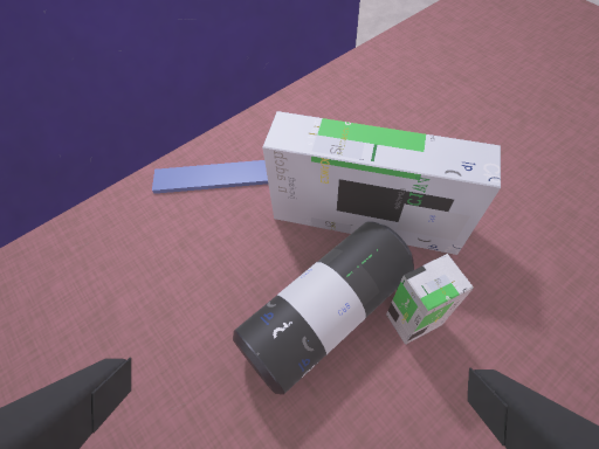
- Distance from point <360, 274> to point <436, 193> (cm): 7.6 cm
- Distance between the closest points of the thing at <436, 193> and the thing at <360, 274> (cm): 0.7 cm
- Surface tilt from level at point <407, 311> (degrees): 90°
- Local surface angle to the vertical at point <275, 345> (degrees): 77°
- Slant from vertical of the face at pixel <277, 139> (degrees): 90°
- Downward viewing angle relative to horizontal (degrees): 58°
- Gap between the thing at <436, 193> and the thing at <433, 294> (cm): 4.3 cm
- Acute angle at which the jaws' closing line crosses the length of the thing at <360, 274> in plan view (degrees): 43°
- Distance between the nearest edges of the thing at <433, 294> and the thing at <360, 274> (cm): 0.5 cm
